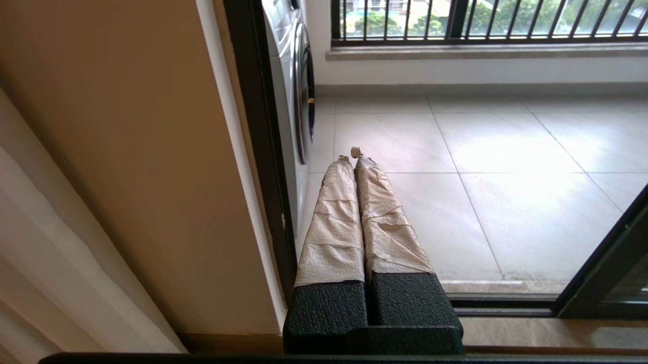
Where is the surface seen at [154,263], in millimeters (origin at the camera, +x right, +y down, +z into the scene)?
(-399, 175, 760)

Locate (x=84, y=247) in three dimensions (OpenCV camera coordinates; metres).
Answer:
(-0.438, 0.109, 0.588)

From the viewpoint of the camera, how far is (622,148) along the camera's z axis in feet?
6.041

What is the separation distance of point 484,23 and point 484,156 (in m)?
1.155

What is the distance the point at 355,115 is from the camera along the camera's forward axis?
2.166 meters

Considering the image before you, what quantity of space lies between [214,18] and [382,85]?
2.104 meters

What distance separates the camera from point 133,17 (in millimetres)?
393

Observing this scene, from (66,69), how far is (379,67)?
212.9 cm

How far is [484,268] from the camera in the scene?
1246 mm

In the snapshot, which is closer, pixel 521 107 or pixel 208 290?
pixel 208 290

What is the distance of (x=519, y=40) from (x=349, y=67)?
4.104 ft

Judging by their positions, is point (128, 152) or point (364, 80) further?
point (364, 80)

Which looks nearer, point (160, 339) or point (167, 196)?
point (167, 196)

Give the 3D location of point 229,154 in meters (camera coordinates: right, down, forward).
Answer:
(-0.156, -0.053, 0.527)

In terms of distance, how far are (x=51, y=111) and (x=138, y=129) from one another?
132 millimetres

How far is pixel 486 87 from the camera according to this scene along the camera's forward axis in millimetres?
2409

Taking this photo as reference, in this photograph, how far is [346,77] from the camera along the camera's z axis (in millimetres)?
2364

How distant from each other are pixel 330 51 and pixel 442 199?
132.9 cm

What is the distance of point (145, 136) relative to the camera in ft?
1.686

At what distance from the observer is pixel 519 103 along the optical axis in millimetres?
2290

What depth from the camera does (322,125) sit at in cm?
206.0

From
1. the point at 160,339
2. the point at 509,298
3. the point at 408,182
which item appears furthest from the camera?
the point at 408,182

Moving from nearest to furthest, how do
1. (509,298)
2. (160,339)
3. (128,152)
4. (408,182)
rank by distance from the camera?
1. (128,152)
2. (160,339)
3. (509,298)
4. (408,182)
